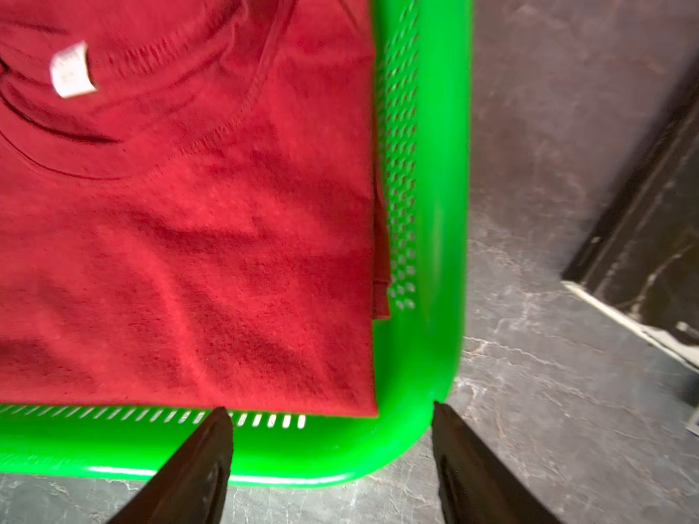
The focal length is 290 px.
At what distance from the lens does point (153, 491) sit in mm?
60

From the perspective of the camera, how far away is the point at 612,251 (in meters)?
0.20

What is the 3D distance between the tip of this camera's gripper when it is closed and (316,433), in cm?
5.1

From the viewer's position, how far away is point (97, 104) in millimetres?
154

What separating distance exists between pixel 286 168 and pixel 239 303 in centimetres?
7.2

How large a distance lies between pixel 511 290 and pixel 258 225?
18.0 centimetres

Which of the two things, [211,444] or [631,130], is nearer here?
[211,444]

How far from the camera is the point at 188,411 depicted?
0.479 ft

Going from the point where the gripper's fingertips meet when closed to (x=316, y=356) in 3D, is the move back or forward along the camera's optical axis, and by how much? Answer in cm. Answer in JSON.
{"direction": "forward", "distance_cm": 4.9}

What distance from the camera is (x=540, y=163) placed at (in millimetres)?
213

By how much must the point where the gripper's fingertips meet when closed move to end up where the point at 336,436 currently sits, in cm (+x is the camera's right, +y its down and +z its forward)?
(0.0, 2.6, 4.2)

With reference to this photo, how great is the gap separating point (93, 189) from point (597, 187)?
0.32m

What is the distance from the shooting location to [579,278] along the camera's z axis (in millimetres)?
204

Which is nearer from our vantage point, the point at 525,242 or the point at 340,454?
the point at 340,454

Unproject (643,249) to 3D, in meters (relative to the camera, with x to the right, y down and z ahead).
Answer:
(0.184, -0.008, 0.200)

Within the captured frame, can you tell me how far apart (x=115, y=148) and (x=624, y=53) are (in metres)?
0.33

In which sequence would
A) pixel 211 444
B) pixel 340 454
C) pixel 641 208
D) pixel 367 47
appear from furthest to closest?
pixel 641 208 → pixel 367 47 → pixel 340 454 → pixel 211 444

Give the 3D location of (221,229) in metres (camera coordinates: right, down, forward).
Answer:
(-0.071, -0.017, 0.156)

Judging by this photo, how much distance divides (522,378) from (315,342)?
0.549 ft

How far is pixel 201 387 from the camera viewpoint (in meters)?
0.14

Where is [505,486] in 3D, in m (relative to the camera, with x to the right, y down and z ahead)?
(0.033, 0.045, 0.066)

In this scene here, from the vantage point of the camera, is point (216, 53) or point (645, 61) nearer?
point (216, 53)

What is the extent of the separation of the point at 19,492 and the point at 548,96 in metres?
0.51

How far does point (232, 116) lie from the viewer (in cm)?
15.5

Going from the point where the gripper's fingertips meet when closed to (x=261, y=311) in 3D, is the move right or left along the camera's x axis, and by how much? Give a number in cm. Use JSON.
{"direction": "left", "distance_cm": 3.9}

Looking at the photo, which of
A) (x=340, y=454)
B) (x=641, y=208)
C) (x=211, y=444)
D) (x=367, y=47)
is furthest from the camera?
(x=641, y=208)

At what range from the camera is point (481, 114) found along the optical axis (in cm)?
21.1
